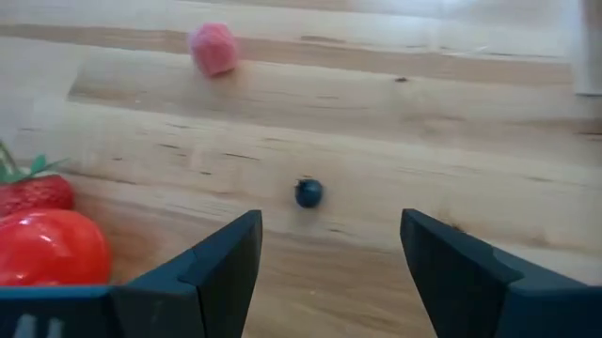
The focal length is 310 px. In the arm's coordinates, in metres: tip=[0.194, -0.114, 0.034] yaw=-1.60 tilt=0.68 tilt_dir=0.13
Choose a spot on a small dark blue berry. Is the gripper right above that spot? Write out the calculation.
Small dark blue berry: pixel (308, 193)
Where the gripper would land: (339, 236)
Gap right in the image ≈ -0.016 m
Gap up in the image ≈ 0.020 m
Image right, in the arm's axes = (cos(yaw), sin(yaw)) = (cos(-1.60), sin(-1.60)) = (-0.029, -1.000)
Image up, in the arm's axes = (-sin(yaw), cos(yaw)) = (1.000, -0.029)
Move = gap right * image right + gap up * image up = -0.016 * (-0.029, -1.000) + 0.020 * (1.000, -0.029) = (0.020, 0.015) m
Target = tip + move = (0.194, -0.114) + (0.020, 0.015) = (0.214, -0.099) m
Distance to move = sqrt(0.020^2 + 0.015^2) = 0.025 m
Lined up (within 0.02 m)? 0.025 >= 0.02, so no
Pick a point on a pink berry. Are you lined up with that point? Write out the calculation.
Pink berry: pixel (213, 47)
Where the gripper would land: (339, 236)
Gap right in the image ≈ -0.067 m
Gap up in the image ≈ 0.102 m
Image right, in the arm's axes = (cos(yaw), sin(yaw)) = (cos(-1.60), sin(-1.60)) = (-0.029, -1.000)
Image up, in the arm's axes = (-sin(yaw), cos(yaw)) = (1.000, -0.029)
Move = gap right * image right + gap up * image up = -0.067 * (-0.029, -1.000) + 0.102 * (1.000, -0.029) = (0.104, 0.064) m
Target = tip + move = (0.194, -0.114) + (0.104, 0.064) = (0.298, -0.050) m
Distance to move = sqrt(0.104^2 + 0.064^2) = 0.122 m
Lined up (within 0.02 m)? 0.122 >= 0.02, so no
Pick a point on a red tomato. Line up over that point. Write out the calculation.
Red tomato: pixel (47, 249)
Where the gripper would land: (339, 236)
Gap right in the image ≈ -0.120 m
Gap up in the image ≈ -0.009 m
Image right, in the arm's axes = (cos(yaw), sin(yaw)) = (cos(-1.60), sin(-1.60)) = (-0.029, -1.000)
Image up, in the arm's axes = (-sin(yaw), cos(yaw)) = (1.000, -0.029)
Move = gap right * image right + gap up * image up = -0.120 * (-0.029, -1.000) + (-0.009) * (1.000, -0.029) = (-0.006, 0.120) m
Target = tip + move = (0.194, -0.114) + (-0.006, 0.120) = (0.188, 0.006) m
Distance to move = sqrt((-0.006)^2 + 0.120^2) = 0.120 m
Lined up already (within 0.02 m)? 0.120 >= 0.02, so no
